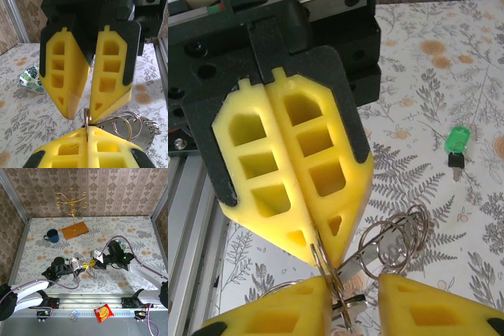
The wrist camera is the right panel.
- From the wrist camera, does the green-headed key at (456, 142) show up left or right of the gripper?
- Right.
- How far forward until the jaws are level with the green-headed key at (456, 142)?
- About 25.4 centimetres.
